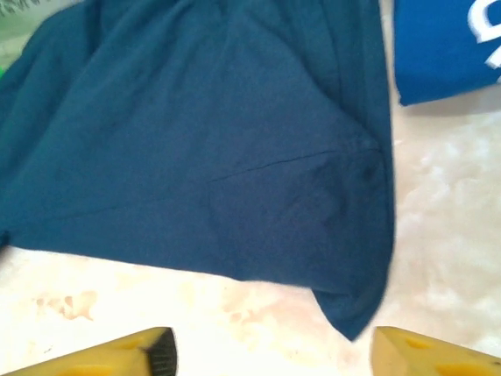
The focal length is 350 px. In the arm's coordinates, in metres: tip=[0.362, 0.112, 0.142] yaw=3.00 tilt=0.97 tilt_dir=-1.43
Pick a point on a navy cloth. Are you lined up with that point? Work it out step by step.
Navy cloth: pixel (208, 136)
Where the gripper would land if lowered vertically: (355, 367)
Gap right in the picture ≈ -0.104 m
Gap up in the picture ≈ 0.187 m
Picture right, in the arm's axes = (cos(yaw), sin(yaw)) = (cos(3.00), sin(3.00)) = (-0.990, 0.141)
Picture up, in the arm's axes = (-sin(yaw), cos(yaw)) = (-0.141, -0.990)
Move = gap right · picture right + gap up · picture up = -0.104 · (-0.990, 0.141) + 0.187 · (-0.141, -0.990) = (0.077, -0.200) m
Target = tip + move = (0.362, 0.112) + (0.077, -0.200) = (0.439, -0.088) m
Distance to move = √(0.077² + (-0.200)²) = 0.214 m
Lined up (within 0.02 m)? 0.214 ≥ 0.02, so no
